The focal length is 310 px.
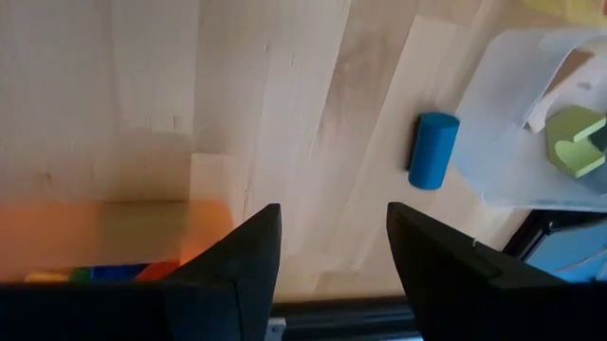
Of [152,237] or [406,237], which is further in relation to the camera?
[152,237]

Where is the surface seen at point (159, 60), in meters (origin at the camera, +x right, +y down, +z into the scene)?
(-0.090, -0.069, 0.191)

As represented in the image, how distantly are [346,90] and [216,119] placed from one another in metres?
0.098

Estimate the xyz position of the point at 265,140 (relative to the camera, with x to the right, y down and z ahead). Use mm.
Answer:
(-29, -23, 238)

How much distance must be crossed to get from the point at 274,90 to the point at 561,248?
40.3 centimetres

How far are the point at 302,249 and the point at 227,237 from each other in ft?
0.803

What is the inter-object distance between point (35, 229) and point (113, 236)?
5.7 cm

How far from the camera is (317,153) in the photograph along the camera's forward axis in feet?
0.836

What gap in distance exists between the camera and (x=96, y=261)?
18.4cm

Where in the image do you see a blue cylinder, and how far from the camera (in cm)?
(432, 150), 24.5 cm

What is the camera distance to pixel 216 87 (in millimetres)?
208

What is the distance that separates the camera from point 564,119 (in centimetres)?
27.8

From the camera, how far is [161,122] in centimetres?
21.3

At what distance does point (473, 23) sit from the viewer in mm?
223

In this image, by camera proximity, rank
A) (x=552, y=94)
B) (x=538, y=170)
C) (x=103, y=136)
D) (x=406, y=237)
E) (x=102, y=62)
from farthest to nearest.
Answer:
1. (x=538, y=170)
2. (x=552, y=94)
3. (x=103, y=136)
4. (x=102, y=62)
5. (x=406, y=237)

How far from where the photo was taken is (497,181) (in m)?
0.265

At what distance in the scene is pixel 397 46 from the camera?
0.220 meters

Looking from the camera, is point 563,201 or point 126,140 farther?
point 563,201
